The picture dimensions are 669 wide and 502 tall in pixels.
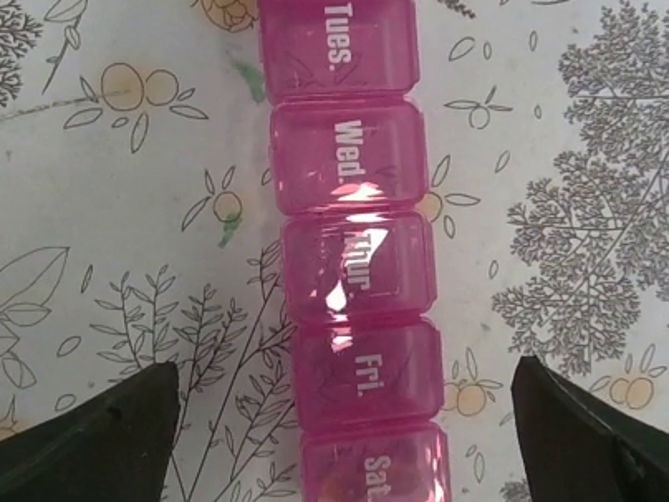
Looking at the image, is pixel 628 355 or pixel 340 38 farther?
pixel 628 355

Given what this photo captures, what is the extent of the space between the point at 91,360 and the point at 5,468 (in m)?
0.094

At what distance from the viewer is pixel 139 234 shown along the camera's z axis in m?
0.179

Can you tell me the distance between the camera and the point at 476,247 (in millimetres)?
197

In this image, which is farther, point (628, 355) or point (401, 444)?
point (628, 355)

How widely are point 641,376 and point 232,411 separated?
0.436 feet

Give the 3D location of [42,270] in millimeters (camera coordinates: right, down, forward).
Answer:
(-78, 5, 174)

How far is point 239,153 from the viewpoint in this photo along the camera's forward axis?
0.184 meters

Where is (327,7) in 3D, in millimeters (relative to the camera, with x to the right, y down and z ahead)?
(-2, -60, 165)

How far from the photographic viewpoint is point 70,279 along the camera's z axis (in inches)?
6.92

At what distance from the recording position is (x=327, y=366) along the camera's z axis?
164 mm

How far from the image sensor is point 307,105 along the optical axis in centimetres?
16.6

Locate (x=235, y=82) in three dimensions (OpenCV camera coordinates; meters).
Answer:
(-0.027, -0.046, 0.184)

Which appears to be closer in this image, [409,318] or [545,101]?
[409,318]

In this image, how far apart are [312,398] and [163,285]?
53 mm

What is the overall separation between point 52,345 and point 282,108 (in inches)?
3.47

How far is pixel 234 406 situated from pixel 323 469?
34mm

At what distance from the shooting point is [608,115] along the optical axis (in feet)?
0.674

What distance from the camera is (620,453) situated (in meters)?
0.089

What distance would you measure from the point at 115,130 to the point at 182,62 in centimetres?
2.6

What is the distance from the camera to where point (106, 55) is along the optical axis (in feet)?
0.582
